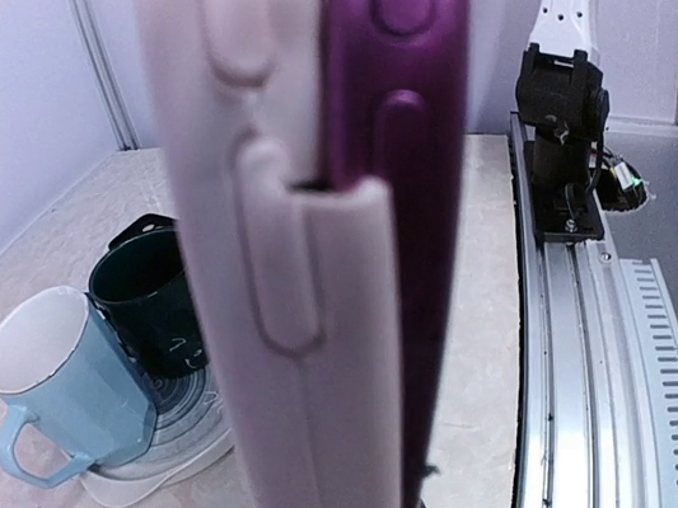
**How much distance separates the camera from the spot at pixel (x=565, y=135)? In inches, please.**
About 14.5 inches.

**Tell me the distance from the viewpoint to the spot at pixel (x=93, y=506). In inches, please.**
About 9.8 inches.

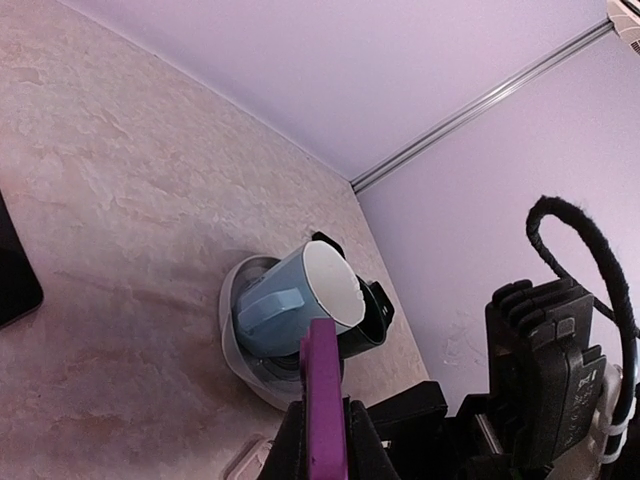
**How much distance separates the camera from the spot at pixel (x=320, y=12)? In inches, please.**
About 21.0 inches.

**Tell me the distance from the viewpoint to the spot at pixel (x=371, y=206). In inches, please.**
About 38.9 inches.

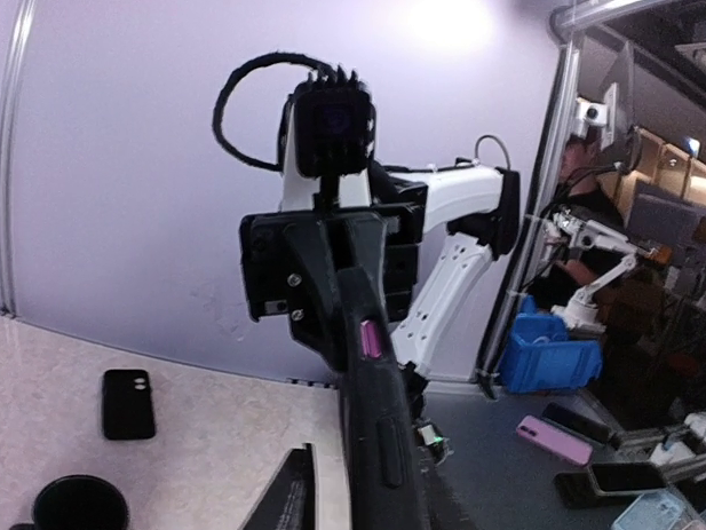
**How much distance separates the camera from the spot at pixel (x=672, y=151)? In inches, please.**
About 135.1 inches.

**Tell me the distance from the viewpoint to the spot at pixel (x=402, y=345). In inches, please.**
About 19.7 inches.

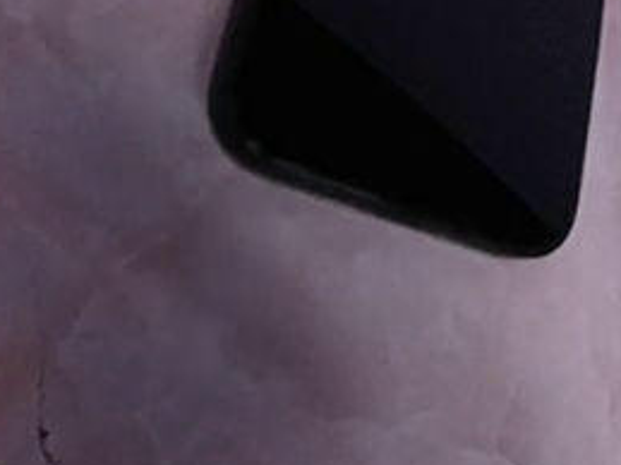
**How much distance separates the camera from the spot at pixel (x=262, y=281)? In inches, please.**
About 5.1 inches.

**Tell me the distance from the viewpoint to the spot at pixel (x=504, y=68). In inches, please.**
About 5.8 inches.

